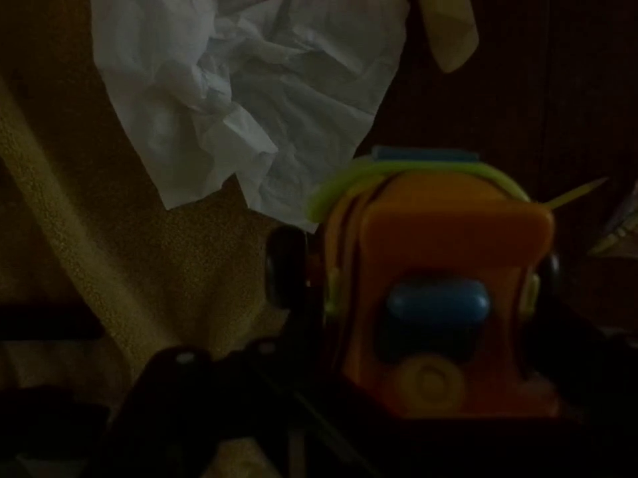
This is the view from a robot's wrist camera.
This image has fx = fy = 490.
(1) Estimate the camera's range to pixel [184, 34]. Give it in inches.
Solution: 10.3 in
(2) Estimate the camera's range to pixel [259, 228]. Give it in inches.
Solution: 13.7 in
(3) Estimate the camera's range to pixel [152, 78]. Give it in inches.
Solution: 10.5 in
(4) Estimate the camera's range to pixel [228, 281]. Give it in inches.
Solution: 14.2 in
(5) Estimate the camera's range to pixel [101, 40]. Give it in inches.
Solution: 10.3 in
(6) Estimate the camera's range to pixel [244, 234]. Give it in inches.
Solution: 13.7 in
